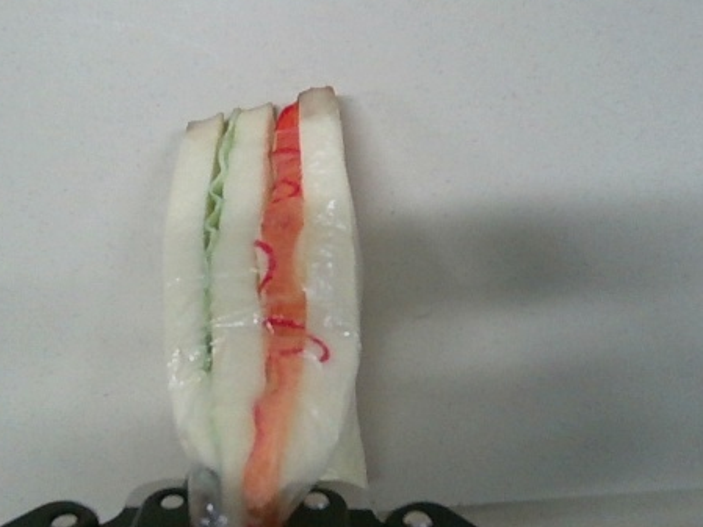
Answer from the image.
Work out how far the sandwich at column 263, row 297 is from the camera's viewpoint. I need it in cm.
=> Approx. 14 centimetres.
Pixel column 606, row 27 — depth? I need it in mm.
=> Approx. 188 millimetres.
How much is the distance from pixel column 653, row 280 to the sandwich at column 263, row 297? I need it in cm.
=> Approx. 13 centimetres.
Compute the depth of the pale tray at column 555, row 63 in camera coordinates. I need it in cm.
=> Approx. 19 centimetres.
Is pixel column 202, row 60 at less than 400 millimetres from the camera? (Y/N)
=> Y.
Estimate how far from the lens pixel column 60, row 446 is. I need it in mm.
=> Approx. 225 millimetres.
